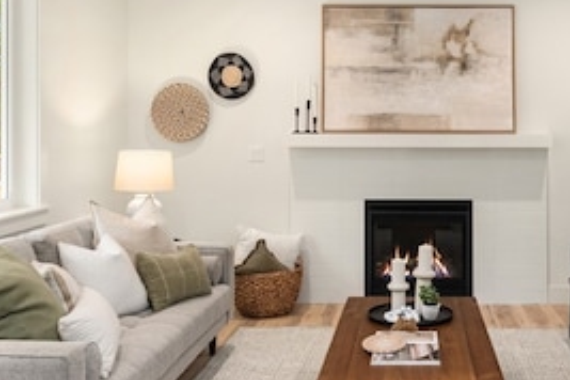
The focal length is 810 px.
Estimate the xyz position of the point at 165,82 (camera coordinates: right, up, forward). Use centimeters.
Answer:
(-85, 79, 606)

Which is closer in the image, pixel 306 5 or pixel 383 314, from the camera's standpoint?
pixel 383 314

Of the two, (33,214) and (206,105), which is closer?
(33,214)

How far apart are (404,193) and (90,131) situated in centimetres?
216

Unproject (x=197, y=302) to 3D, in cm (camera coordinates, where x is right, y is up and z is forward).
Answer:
(-43, -57, 430)

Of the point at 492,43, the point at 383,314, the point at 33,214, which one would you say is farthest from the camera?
the point at 492,43

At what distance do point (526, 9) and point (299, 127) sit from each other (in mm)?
1844

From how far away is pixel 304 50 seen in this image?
5881mm

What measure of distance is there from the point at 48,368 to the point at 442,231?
359cm

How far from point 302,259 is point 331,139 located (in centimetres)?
90

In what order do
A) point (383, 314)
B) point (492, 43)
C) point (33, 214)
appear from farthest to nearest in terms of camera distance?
point (492, 43), point (33, 214), point (383, 314)

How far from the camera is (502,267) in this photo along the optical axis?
5701 millimetres

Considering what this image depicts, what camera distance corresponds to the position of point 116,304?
404 cm

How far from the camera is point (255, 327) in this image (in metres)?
5.38

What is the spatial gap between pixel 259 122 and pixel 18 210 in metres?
1.90

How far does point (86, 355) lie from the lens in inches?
114

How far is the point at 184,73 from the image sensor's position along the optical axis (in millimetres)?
6044

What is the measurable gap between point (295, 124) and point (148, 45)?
3.99 feet

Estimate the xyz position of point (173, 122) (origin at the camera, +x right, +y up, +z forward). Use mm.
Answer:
(-780, 492, 6036)

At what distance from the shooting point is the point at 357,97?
5797mm

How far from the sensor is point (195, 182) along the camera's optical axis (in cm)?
607

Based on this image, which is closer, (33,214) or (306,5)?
(33,214)

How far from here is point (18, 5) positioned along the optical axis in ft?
15.6
